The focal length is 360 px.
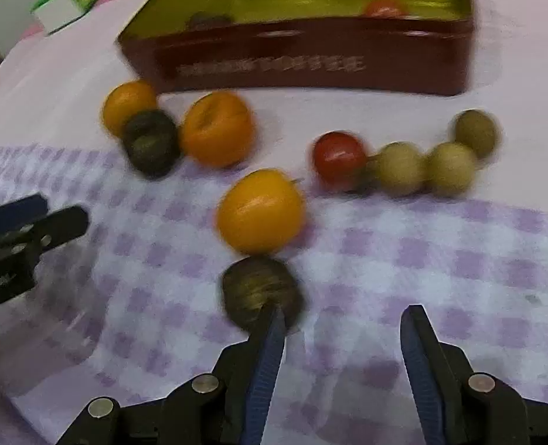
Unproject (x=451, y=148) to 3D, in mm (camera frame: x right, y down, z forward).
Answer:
(75, -33, 140)

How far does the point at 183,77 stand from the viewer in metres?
0.23

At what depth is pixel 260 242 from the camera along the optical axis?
0.15 meters

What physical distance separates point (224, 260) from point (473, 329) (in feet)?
0.39

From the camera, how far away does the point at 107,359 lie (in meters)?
0.17

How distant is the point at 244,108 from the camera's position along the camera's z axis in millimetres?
180

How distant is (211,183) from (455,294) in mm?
136

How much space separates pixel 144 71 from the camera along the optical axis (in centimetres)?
23.0

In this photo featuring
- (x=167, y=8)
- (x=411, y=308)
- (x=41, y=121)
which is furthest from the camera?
(x=41, y=121)

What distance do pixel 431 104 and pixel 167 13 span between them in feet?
0.75

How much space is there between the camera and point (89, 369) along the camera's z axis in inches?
6.85

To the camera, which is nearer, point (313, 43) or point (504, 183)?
point (504, 183)

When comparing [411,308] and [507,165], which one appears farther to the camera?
[507,165]

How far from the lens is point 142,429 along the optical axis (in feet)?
0.23

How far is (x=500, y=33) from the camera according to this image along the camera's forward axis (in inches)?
7.29

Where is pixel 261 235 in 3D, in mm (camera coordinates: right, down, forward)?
(-5, 5, 147)

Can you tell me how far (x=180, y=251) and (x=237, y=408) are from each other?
0.400ft

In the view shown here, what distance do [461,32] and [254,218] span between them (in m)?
0.13

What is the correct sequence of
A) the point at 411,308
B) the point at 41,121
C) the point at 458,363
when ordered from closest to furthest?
the point at 458,363 < the point at 411,308 < the point at 41,121

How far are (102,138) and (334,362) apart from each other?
22.7 centimetres

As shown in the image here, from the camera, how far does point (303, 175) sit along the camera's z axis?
7.13 inches

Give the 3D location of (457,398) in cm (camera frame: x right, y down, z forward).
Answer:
(3.9, 4.0, 6.6)

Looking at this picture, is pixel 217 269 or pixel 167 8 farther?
pixel 167 8
